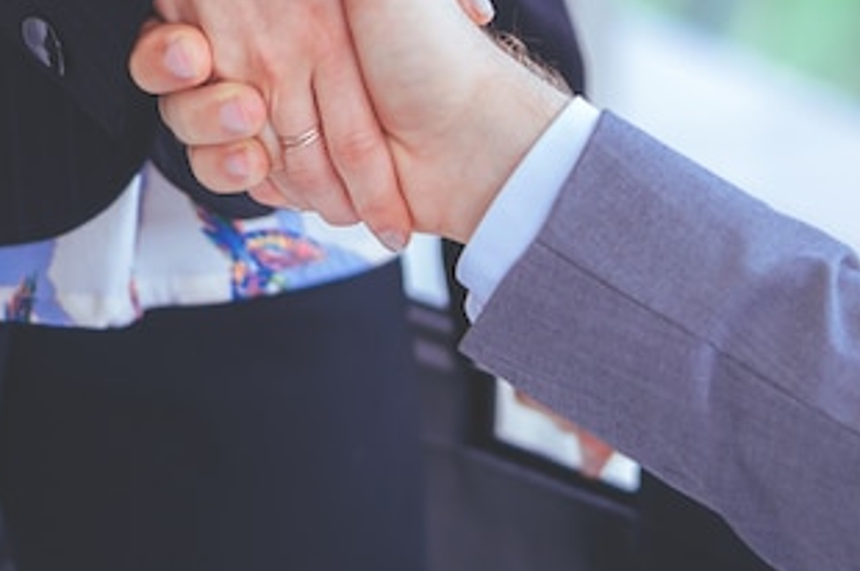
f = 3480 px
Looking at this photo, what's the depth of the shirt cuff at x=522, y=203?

roughly 1.32m

